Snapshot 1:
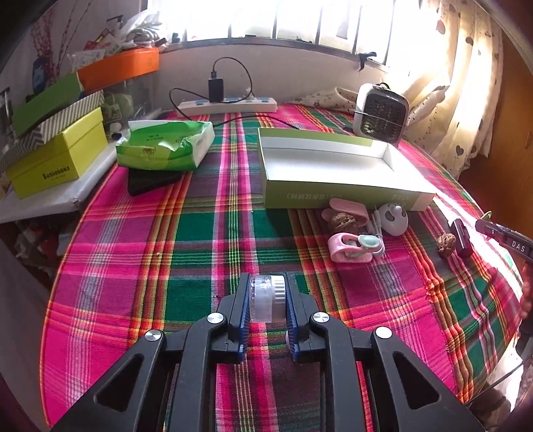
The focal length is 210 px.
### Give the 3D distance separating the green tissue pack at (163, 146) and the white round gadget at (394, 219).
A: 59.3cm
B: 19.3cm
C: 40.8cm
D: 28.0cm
D: 28.0cm

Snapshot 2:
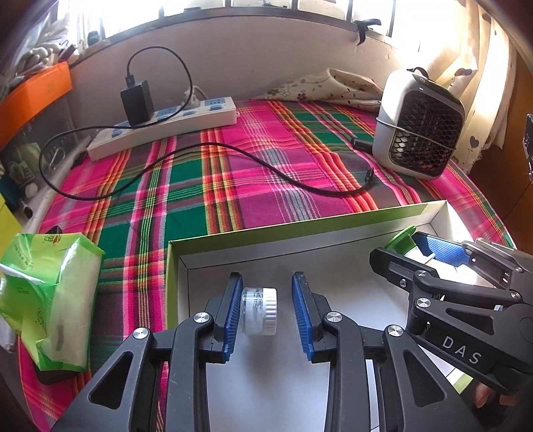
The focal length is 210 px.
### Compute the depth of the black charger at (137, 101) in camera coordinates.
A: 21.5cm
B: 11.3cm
A: 21.5cm

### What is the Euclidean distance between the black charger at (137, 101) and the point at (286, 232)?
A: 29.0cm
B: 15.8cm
A: 29.0cm

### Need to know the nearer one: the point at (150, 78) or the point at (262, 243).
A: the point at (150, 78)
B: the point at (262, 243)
B: the point at (262, 243)

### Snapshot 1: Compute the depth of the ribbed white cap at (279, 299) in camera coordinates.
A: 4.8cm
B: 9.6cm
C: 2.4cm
B: 9.6cm

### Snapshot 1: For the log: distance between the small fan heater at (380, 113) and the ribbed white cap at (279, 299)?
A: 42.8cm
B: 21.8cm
A: 42.8cm

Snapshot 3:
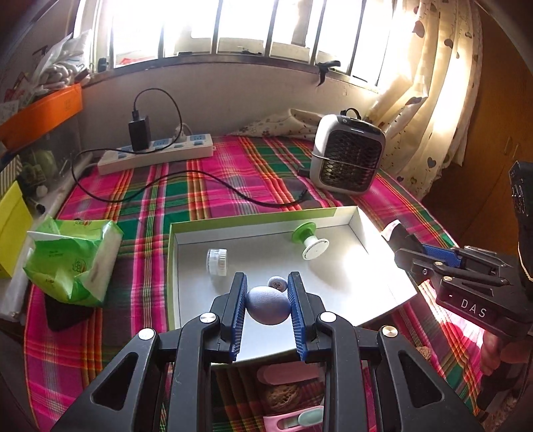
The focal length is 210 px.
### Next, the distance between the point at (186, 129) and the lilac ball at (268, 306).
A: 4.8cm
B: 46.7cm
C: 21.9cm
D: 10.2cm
B: 46.7cm

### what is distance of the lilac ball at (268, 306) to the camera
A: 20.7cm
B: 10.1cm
B: 10.1cm

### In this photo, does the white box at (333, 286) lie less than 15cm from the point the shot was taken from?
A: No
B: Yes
A: No

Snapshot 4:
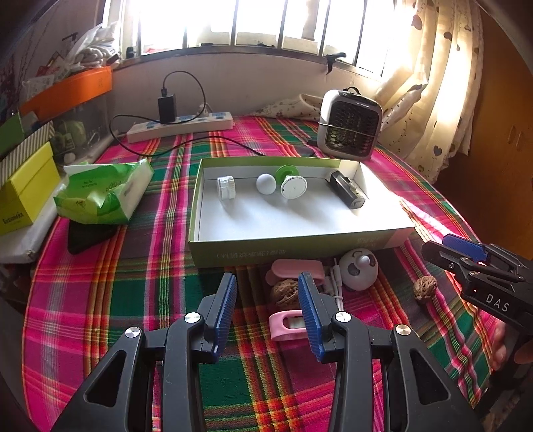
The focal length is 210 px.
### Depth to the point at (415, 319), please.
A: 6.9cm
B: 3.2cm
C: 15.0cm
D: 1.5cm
C: 15.0cm

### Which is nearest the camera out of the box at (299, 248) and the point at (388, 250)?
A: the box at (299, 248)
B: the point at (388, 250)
A: the box at (299, 248)

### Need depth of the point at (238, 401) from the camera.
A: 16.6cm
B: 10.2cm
B: 10.2cm

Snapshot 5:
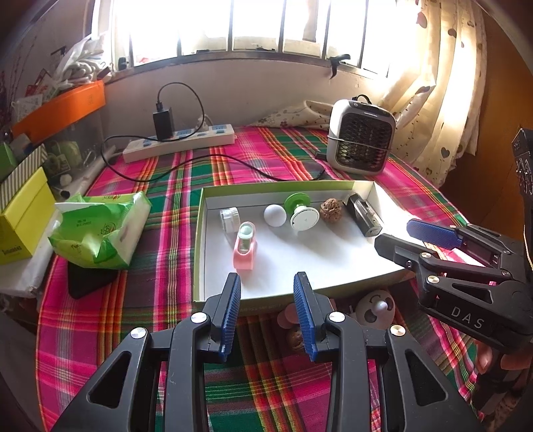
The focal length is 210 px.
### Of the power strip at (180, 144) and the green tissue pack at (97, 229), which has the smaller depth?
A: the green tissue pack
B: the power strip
A: the green tissue pack

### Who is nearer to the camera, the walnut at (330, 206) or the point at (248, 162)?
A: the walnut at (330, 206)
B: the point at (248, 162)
A: the walnut at (330, 206)

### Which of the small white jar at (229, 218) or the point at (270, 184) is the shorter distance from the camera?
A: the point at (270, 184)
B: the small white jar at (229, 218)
B: the small white jar at (229, 218)

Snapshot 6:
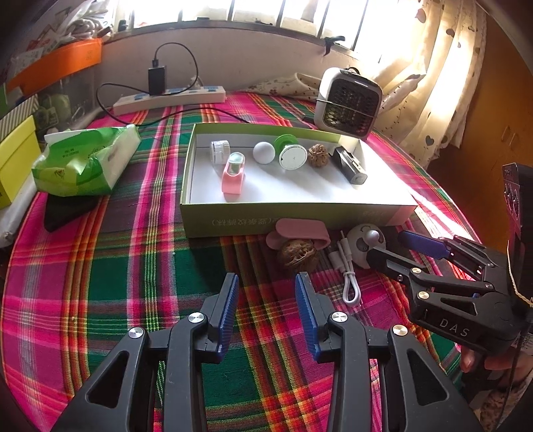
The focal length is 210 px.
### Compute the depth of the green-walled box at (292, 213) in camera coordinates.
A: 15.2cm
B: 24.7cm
A: 15.2cm

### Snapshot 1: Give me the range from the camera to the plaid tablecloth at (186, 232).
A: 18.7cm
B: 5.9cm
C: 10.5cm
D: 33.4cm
A: 18.7cm

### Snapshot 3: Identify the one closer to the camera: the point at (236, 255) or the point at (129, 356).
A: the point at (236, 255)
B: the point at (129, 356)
B: the point at (129, 356)

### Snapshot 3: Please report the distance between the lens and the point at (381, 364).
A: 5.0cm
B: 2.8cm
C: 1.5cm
A: 5.0cm

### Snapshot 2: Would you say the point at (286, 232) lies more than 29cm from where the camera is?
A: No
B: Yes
A: No

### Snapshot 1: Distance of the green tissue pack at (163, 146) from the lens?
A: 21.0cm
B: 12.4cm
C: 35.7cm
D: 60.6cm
A: 21.0cm

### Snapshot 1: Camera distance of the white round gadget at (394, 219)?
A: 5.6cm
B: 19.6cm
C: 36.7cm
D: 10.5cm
B: 19.6cm

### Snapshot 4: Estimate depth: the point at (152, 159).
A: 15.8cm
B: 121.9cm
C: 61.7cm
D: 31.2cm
D: 31.2cm

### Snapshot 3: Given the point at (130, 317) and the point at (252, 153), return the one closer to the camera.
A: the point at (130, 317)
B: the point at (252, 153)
A: the point at (130, 317)

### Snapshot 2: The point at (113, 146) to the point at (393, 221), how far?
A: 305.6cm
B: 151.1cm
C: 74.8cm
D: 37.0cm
D: 37.0cm

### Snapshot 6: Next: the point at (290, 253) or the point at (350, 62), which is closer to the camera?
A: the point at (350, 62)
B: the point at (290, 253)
B: the point at (290, 253)

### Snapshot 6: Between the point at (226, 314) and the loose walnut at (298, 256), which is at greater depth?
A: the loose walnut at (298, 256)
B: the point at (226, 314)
A: the loose walnut at (298, 256)

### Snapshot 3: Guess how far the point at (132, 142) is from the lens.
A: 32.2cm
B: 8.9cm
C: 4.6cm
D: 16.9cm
A: 32.2cm

